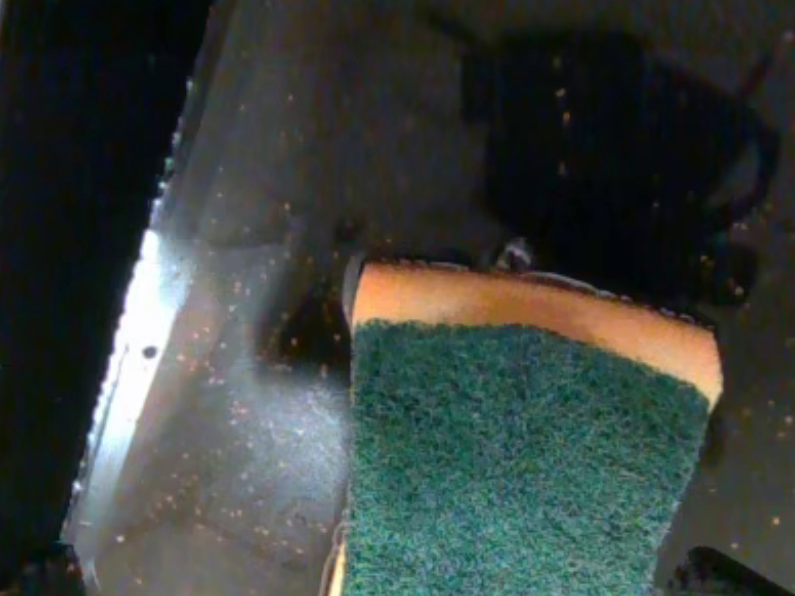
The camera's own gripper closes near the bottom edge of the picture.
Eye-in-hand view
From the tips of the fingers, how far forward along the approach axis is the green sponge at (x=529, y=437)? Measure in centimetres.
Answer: Only counting the approach direction, the green sponge at (x=529, y=437) is forward of the fingertip plane by 0.8 cm.
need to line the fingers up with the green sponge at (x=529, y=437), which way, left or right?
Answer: To line up with the green sponge at (x=529, y=437), the gripper must shift right.
